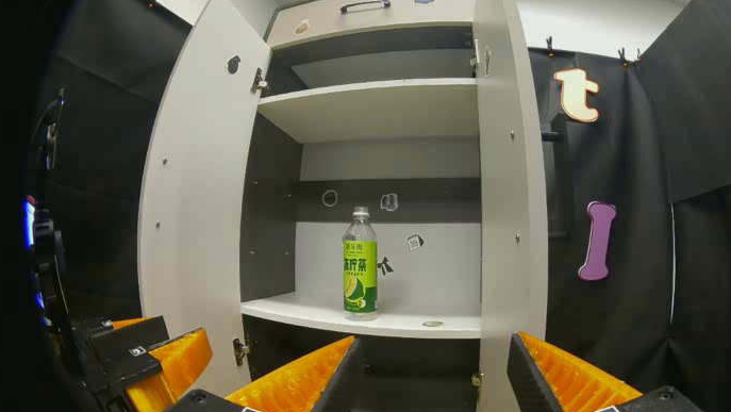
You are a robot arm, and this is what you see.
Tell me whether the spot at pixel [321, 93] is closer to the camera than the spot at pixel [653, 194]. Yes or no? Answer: yes
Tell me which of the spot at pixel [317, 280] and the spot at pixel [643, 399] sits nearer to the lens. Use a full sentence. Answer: Weighing the spot at pixel [317, 280] against the spot at pixel [643, 399] for camera distance, the nearer is the spot at pixel [643, 399].
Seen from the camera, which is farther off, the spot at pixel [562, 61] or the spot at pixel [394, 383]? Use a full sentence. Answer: Between the spot at pixel [562, 61] and the spot at pixel [394, 383], the object deeper in the scene is the spot at pixel [562, 61].
